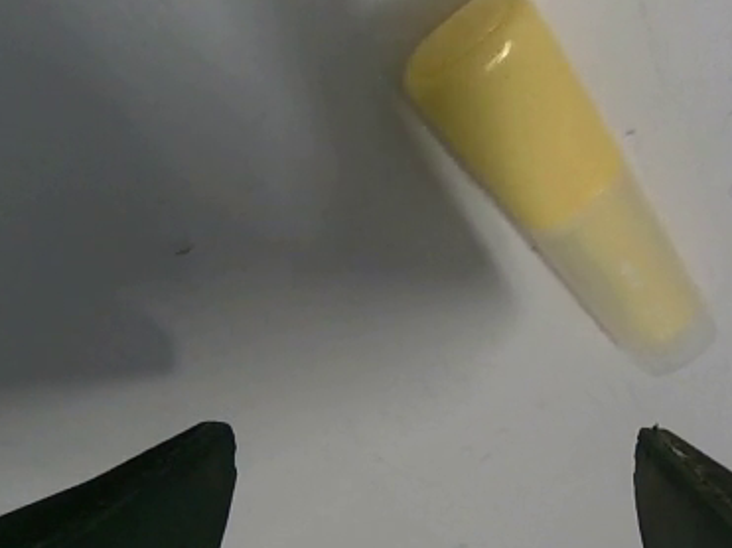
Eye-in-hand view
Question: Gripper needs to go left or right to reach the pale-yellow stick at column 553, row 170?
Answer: Right.

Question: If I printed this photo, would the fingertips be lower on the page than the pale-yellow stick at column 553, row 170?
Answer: Yes.

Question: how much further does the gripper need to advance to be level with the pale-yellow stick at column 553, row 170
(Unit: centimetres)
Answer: 3.1 cm.

